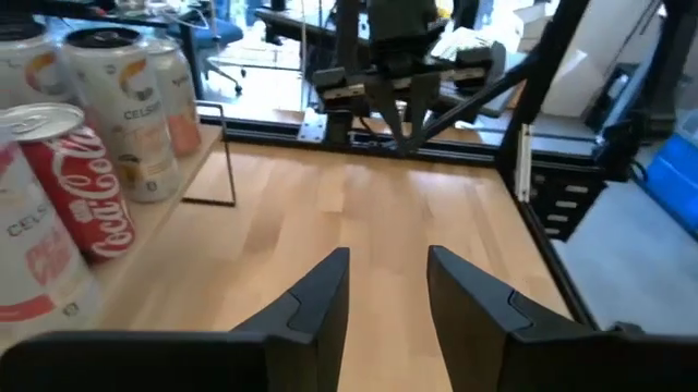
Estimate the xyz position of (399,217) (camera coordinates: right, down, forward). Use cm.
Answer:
(8.2, 3.0, 61.0)

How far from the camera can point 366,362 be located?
0.405 metres

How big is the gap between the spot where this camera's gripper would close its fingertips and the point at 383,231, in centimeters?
47.2

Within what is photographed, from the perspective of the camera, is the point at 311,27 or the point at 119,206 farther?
the point at 311,27

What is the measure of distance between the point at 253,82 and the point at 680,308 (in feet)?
9.845

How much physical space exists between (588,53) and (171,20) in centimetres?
322.3

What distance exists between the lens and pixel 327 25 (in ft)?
3.281

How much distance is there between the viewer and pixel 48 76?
28.7cm

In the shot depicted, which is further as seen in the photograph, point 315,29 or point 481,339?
point 315,29

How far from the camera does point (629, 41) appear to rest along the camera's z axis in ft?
9.545

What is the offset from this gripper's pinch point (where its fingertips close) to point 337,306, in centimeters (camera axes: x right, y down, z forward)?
(-1.3, 0.5, -3.1)

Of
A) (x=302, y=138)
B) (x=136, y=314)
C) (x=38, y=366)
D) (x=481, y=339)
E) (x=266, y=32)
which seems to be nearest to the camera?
(x=38, y=366)

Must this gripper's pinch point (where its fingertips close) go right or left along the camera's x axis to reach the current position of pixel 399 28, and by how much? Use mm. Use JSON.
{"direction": "right", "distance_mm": 32}

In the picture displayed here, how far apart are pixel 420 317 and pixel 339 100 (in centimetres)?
29.0

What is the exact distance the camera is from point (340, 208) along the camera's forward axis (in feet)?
2.011

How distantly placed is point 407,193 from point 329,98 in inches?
12.65

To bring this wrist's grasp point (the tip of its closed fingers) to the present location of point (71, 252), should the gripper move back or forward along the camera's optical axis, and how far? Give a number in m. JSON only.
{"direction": "forward", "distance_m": 0.123}

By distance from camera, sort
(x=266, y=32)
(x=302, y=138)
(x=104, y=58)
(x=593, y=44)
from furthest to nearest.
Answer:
(x=593, y=44), (x=266, y=32), (x=302, y=138), (x=104, y=58)

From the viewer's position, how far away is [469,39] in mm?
1203

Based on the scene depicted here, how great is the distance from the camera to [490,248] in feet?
1.878

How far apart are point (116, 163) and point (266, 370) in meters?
0.365

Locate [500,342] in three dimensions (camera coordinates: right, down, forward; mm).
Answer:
(26, 25, 61)

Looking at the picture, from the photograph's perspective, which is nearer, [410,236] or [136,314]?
[136,314]

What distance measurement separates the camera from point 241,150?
0.720 metres

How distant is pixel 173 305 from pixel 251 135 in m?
0.407

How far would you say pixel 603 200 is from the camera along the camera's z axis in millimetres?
2240

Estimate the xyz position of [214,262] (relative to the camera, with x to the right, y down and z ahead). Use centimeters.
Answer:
(-19.3, 8.9, 49.2)
